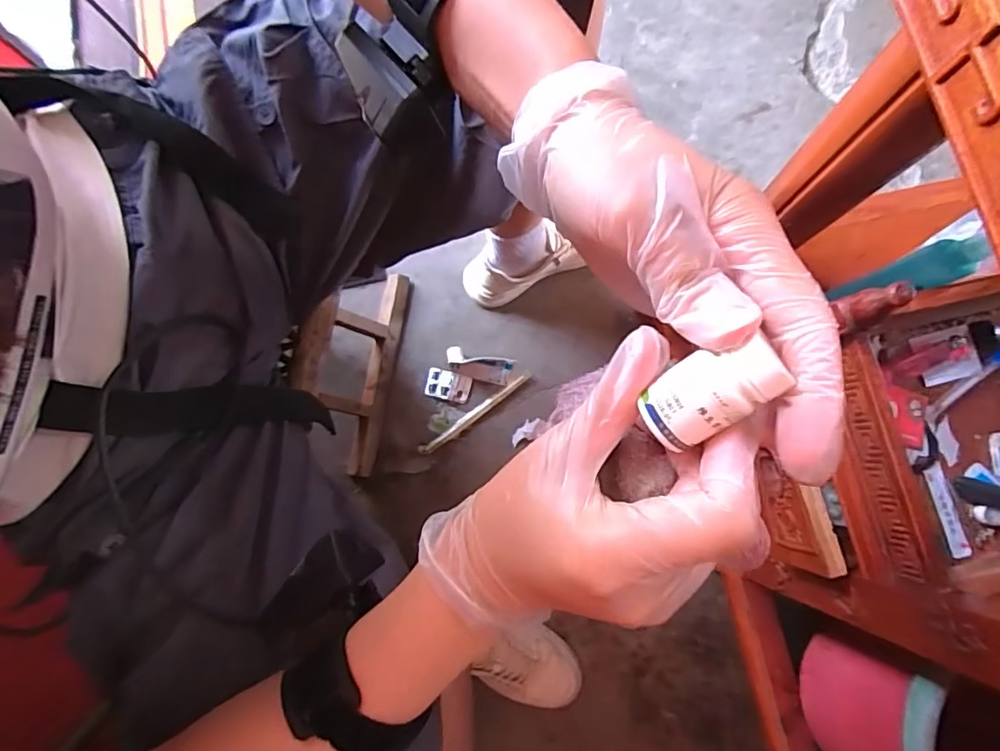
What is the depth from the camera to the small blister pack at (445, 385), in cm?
86.9
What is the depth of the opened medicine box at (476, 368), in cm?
86.3
